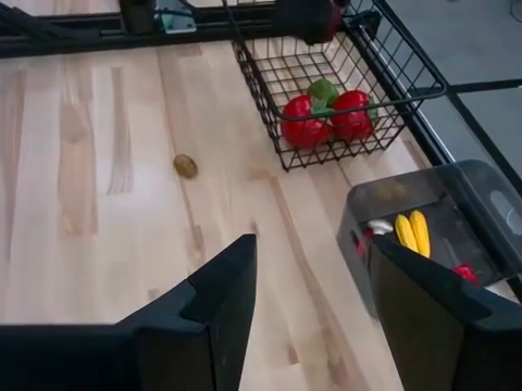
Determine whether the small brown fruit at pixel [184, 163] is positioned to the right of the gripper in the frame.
no

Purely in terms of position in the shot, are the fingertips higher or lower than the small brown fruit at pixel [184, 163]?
lower

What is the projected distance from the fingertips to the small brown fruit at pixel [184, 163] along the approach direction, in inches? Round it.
~13 inches

